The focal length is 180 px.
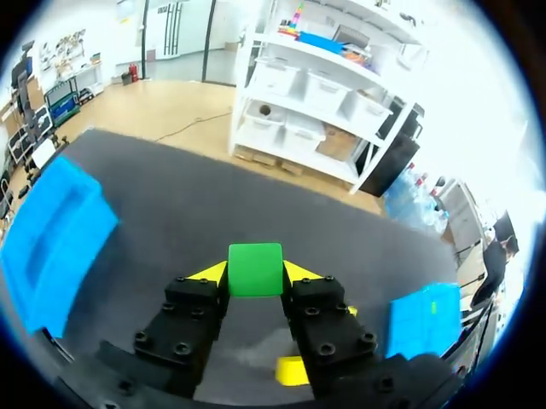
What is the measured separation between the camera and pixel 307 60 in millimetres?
1120

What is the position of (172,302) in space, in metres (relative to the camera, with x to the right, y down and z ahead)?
(-0.043, 0.050, 0.068)

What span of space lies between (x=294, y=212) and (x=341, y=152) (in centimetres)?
131.2

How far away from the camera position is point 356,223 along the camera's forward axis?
27.7 cm

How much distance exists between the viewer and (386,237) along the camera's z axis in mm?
273

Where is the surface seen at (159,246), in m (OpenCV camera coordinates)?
(-0.125, 0.058, 0.189)

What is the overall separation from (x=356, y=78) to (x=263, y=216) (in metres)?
1.556

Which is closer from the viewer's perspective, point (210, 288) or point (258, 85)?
point (210, 288)

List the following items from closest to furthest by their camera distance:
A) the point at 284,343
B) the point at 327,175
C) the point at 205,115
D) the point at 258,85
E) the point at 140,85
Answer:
the point at 284,343 → the point at 258,85 → the point at 327,175 → the point at 205,115 → the point at 140,85

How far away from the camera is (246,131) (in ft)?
4.262

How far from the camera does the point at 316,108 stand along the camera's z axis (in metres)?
1.040

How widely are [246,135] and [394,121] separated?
116.0cm

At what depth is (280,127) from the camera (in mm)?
1328

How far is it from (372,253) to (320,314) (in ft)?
0.792

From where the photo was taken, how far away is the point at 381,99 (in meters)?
1.139

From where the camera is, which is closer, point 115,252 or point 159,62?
point 115,252

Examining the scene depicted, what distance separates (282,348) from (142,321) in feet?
0.515

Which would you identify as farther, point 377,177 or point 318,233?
point 377,177

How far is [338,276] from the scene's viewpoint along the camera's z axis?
213 mm

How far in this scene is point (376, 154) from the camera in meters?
1.134

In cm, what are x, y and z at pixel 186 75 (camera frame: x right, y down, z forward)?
(-140.6, -228.9, 254.0)

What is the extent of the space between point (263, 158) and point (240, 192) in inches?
47.44

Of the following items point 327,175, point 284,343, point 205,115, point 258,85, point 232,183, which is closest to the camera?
point 284,343
